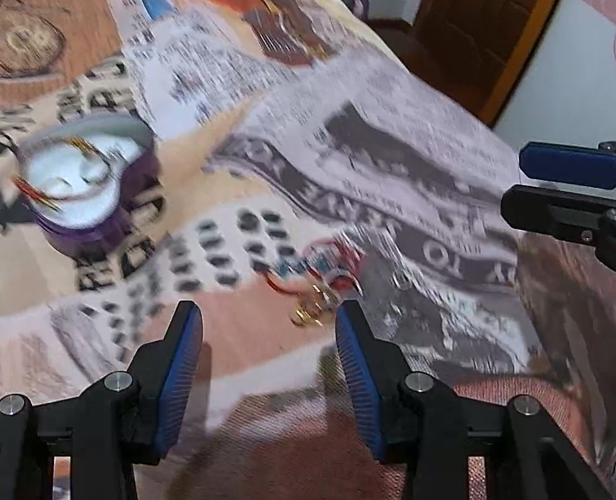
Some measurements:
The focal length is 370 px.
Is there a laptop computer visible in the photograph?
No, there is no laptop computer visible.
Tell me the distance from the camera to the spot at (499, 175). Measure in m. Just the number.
0.297
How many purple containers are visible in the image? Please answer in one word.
One
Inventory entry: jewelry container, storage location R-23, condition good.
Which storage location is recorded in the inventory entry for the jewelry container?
Storage location R-23
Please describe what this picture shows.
A robotic or hand-held gripper is positioned above a printed fabric on which lie a small tangle of jewelry-like items and an open container.
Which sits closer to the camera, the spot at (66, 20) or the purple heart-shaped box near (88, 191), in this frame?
purple heart-shaped box near (88, 191)
